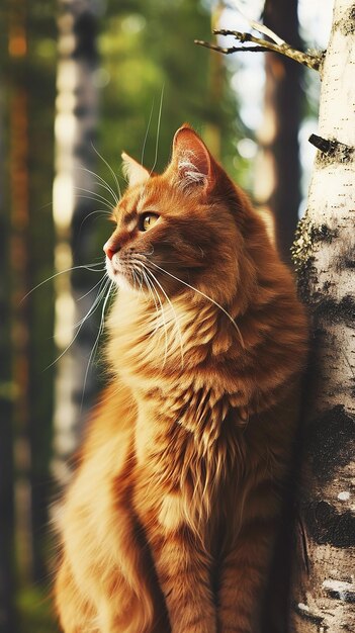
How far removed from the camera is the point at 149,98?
36.4ft

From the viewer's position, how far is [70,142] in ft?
16.6

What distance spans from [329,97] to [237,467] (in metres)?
1.01

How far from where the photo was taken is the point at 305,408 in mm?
1705

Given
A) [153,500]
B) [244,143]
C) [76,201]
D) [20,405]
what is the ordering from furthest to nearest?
[20,405], [244,143], [76,201], [153,500]

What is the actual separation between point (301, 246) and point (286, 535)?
822 mm

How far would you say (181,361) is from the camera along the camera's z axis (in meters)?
1.87

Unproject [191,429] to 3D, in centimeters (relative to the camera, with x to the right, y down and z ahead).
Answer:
(4, 31, 180)

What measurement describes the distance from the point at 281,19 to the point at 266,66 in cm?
208

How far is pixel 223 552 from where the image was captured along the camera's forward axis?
1.98m

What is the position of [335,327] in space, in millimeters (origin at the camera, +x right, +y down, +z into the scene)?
(395, 27, 1618)

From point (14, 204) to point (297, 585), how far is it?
853cm

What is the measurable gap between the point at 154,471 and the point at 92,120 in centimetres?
390

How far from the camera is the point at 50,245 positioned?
39.5 ft

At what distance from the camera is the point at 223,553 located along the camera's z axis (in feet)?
6.50

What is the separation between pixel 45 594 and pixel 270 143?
3.36 meters

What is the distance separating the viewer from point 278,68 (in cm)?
416

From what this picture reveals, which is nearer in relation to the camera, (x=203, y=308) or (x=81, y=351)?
(x=203, y=308)

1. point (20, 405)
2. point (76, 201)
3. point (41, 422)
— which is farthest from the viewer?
point (41, 422)

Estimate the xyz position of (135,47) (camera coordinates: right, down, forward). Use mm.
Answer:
(-755, -4790, 11500)

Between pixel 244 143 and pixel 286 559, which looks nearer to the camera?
pixel 286 559

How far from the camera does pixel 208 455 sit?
5.90ft
